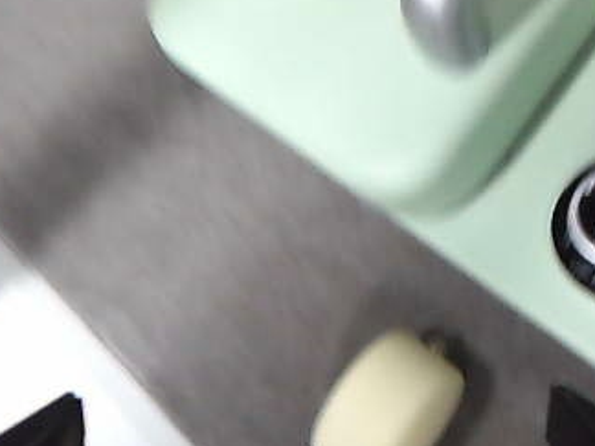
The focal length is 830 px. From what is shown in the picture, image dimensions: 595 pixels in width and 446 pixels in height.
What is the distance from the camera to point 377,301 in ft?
1.18

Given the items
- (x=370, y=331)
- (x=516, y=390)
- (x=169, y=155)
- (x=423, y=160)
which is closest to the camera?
(x=423, y=160)

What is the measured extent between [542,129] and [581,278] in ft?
0.18

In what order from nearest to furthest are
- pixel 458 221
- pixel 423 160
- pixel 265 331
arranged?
1. pixel 423 160
2. pixel 458 221
3. pixel 265 331

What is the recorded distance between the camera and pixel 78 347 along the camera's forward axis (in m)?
0.44

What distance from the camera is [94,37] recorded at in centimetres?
49.2

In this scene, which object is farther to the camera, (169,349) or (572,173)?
(169,349)

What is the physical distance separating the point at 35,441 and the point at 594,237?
18.4 centimetres

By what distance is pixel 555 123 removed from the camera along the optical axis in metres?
0.28

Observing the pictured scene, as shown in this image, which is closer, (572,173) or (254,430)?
(572,173)

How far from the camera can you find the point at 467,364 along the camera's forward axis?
13.07 inches

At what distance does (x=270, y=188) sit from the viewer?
40.2 cm

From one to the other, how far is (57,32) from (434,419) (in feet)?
1.12

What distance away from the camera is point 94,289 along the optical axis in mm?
444

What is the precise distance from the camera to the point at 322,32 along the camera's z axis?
294mm

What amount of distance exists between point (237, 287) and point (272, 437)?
0.07 metres

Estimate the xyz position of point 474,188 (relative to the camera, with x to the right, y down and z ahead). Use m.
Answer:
(0.060, -0.012, 0.278)

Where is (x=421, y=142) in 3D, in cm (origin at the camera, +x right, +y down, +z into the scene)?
(4.0, -2.6, 26.5)

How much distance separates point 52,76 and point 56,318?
150 mm

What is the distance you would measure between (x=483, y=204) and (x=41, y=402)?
0.907 ft

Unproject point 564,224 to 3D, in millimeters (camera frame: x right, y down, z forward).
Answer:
(85, 1, 262)

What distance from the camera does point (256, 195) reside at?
1.329 ft

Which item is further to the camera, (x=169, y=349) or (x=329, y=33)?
(x=169, y=349)
